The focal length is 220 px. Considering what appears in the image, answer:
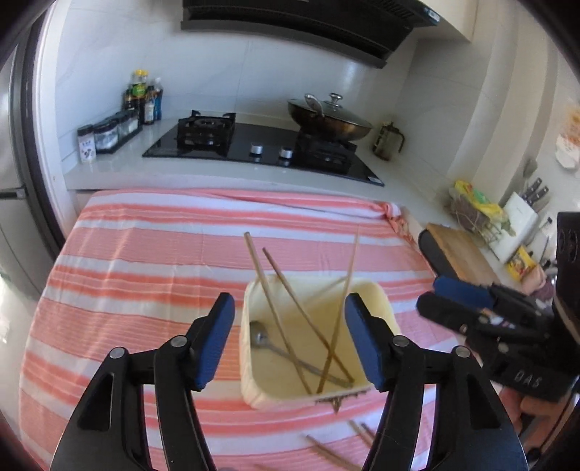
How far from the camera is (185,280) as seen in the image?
330mm

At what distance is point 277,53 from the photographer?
0.713 m

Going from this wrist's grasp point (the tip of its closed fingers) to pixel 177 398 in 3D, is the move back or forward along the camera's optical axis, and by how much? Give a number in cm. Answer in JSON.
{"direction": "back", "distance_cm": 8.0}

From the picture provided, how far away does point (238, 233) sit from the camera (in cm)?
44.1

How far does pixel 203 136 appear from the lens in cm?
62.4

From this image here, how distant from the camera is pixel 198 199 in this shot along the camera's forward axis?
464mm

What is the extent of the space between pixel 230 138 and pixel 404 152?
770 mm

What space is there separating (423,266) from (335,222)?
26.2 cm

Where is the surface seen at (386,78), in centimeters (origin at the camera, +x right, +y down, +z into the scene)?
(48.7, -79.6, 81.4)

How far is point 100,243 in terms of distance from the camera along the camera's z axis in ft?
1.076

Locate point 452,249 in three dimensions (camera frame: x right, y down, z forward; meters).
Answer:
(0.424, 0.024, 0.465)

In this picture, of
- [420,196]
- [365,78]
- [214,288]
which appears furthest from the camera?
[365,78]

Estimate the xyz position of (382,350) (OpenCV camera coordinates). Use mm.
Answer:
(34, 39, 67)

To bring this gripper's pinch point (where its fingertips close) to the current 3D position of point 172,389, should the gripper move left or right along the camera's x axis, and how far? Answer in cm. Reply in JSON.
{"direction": "left", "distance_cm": 3.7}

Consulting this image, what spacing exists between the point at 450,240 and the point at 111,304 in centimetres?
76.6

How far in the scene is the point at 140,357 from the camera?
0.068m

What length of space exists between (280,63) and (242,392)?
1.088 metres

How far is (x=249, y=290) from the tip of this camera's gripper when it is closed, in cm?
9.0

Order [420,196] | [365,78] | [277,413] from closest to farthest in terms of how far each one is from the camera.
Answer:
[277,413] → [420,196] → [365,78]

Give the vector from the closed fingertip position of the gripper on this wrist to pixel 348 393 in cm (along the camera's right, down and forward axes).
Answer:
(5.3, 10.0, 2.7)

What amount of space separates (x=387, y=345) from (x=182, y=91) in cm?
110.3

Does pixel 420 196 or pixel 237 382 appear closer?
pixel 237 382

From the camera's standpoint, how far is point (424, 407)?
23.6 cm

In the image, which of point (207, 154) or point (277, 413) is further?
point (207, 154)

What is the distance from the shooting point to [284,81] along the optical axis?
81.1 centimetres

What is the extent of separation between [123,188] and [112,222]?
119 millimetres

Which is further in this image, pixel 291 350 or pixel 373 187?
pixel 373 187
